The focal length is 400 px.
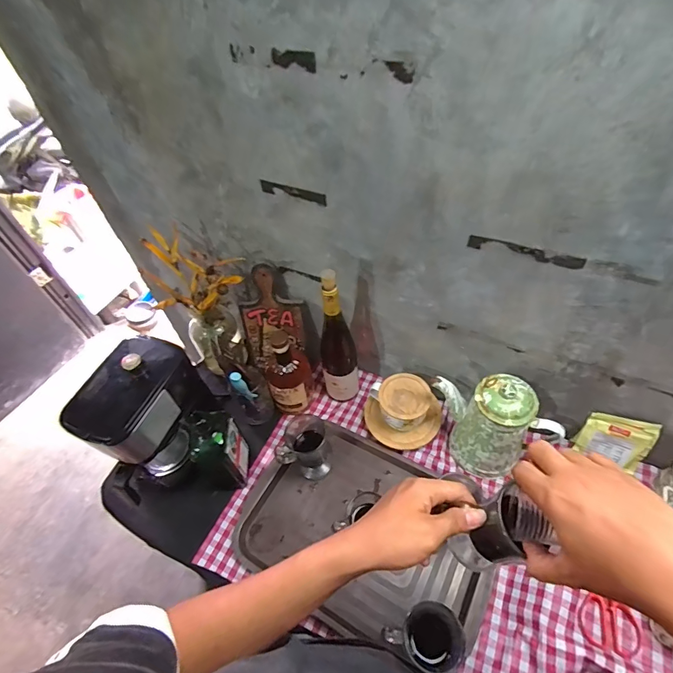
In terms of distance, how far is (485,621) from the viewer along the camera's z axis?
0.61 meters

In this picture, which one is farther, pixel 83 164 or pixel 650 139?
pixel 83 164

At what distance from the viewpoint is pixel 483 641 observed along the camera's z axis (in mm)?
595

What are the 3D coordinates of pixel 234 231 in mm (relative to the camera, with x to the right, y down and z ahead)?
(-196, -203, 763)

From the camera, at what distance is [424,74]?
16.82 inches

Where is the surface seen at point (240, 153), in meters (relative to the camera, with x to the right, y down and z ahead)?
(-0.148, -0.281, 0.611)

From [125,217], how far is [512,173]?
811mm

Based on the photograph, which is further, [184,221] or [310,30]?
[184,221]

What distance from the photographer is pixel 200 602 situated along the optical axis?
1.193 feet

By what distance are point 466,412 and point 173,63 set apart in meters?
0.71

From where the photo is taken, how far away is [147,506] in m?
0.76

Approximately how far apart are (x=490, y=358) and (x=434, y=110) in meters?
0.42

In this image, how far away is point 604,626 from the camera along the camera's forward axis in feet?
1.88

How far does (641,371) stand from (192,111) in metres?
0.77

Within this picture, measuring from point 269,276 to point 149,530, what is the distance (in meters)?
0.54

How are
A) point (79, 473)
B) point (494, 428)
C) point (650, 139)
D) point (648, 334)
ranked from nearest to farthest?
point (650, 139), point (648, 334), point (494, 428), point (79, 473)

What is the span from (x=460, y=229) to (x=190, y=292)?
528 millimetres

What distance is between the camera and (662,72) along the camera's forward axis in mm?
343

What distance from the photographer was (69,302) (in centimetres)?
164.4

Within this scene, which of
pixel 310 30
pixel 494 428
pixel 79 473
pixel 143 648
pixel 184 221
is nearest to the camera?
pixel 143 648

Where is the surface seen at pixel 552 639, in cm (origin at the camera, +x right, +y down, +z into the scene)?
(30.8, 43.2, 56.5)

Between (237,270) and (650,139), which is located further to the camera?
(237,270)

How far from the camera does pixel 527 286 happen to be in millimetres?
565
